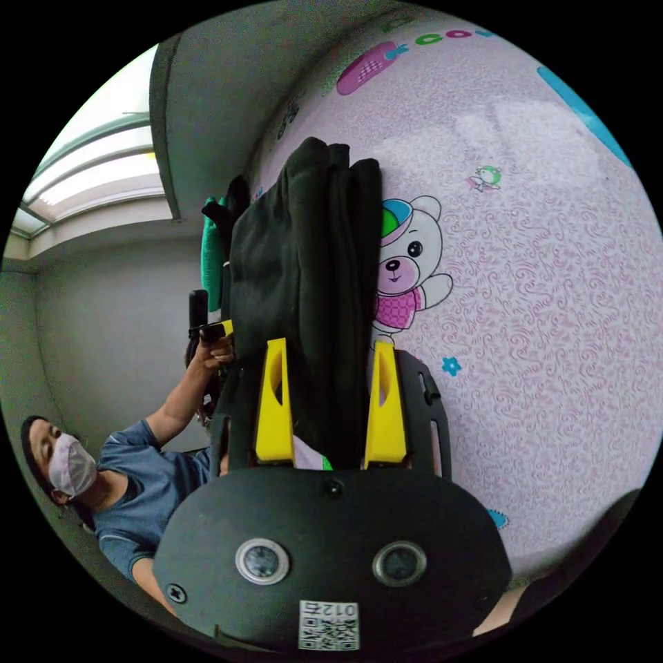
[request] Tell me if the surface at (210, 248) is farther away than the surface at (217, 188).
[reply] No
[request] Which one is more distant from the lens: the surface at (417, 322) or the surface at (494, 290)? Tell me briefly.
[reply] Probably the surface at (417, 322).
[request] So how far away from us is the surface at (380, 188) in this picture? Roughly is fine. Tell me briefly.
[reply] The surface at (380, 188) sits about 14 cm away.
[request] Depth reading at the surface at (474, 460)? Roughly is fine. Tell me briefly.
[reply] It's roughly 10 cm from the lens.
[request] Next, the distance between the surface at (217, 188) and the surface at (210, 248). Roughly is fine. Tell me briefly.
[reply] Straight line: 49 cm.
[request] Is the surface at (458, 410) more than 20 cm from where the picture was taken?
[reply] No
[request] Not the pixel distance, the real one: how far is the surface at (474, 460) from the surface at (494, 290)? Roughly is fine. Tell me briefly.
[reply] About 12 cm apart.
